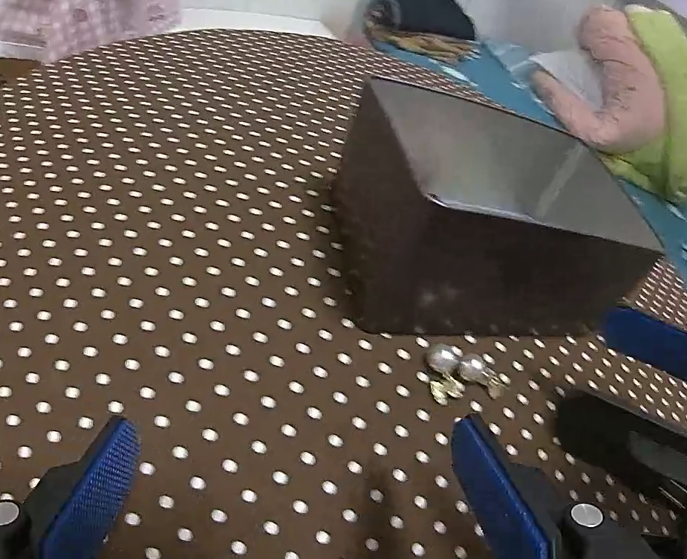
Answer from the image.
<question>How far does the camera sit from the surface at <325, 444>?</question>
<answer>15.0 centimetres</answer>
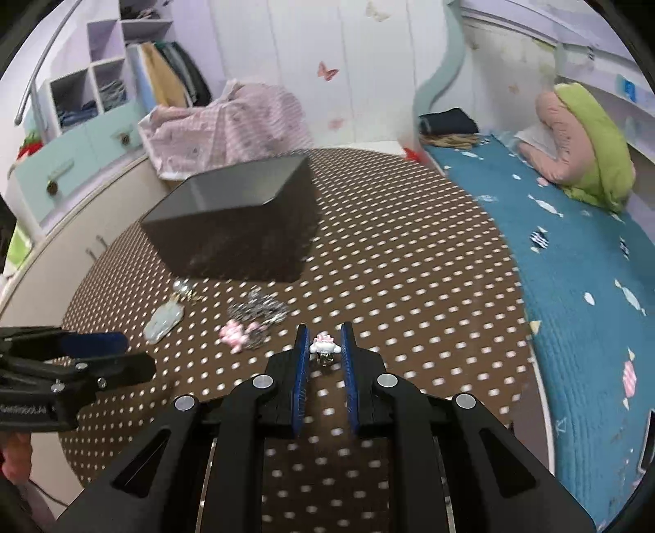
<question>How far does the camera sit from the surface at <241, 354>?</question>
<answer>15.2 centimetres</answer>
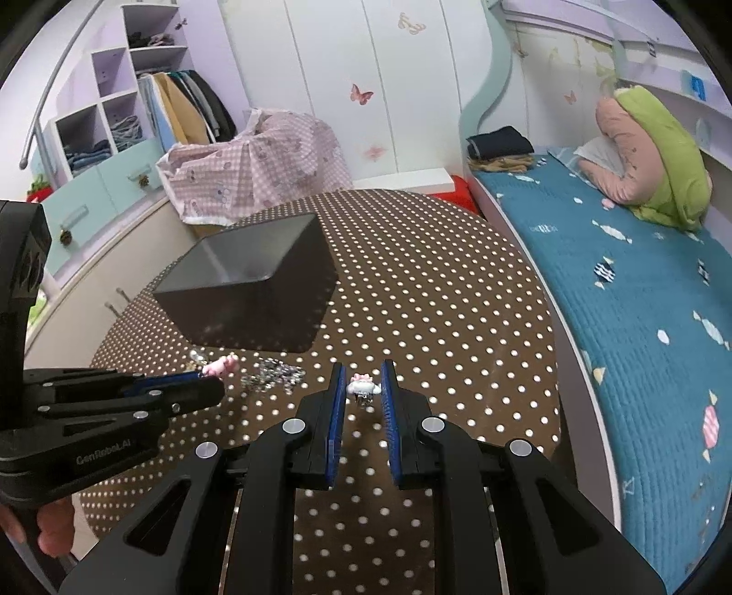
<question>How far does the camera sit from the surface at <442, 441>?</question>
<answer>6.9 centimetres</answer>
